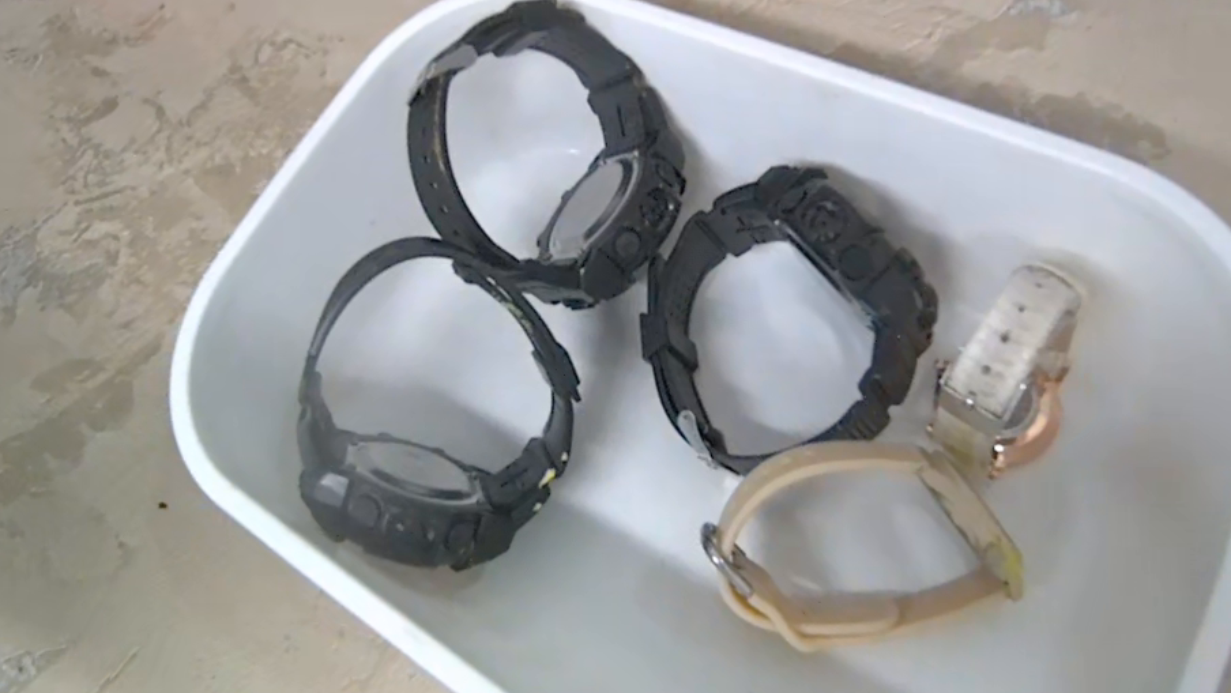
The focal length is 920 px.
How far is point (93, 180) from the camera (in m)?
0.38
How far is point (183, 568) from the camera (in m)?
0.29
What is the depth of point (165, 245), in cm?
35.7
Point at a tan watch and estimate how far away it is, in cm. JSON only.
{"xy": [812, 621], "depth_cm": 23.1}
